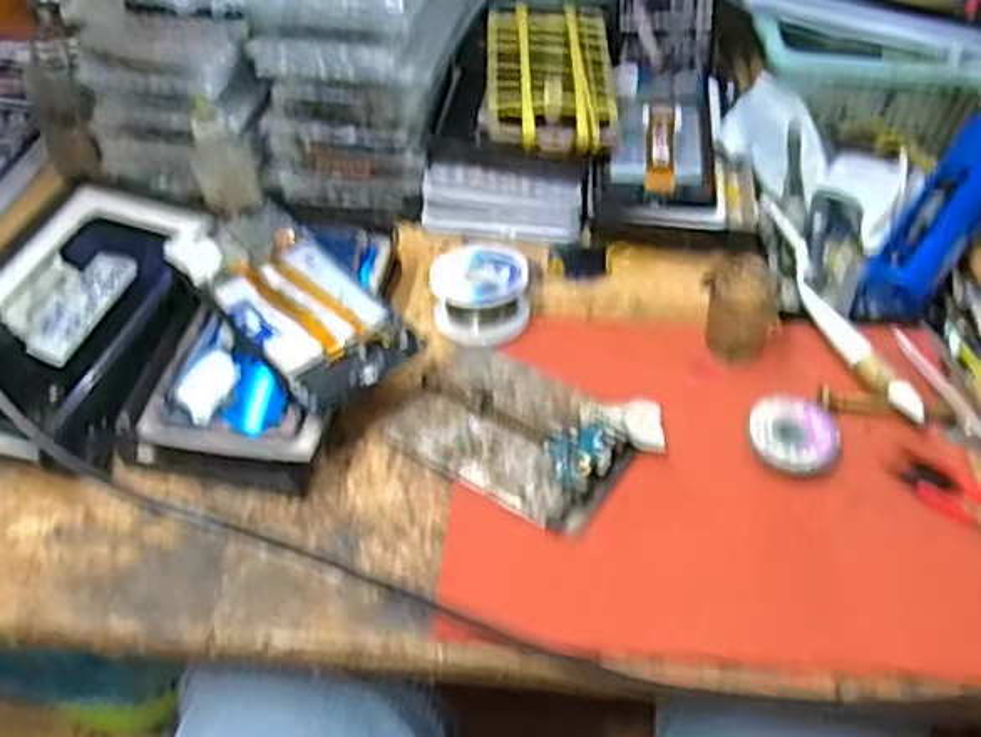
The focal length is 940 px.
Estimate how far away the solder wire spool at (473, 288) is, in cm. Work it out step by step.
Opposite edges: (480, 242), (480, 347)
Real span ≈ 6.0 cm
Span in the image = 347 − 242 = 105 px
Depth = focal length × real span ÷ span in the image = 940 × 6.0 ÷ 105 = 53.7 cm
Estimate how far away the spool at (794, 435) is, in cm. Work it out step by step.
Opposite edges: (747, 436), (841, 436)
Real span ≈ 4.7 cm
Span in the image = 841 − 747 = 94 px
Depth = focal length × real span ÷ span in the image = 940 × 4.7 ÷ 94 = 47.0 cm
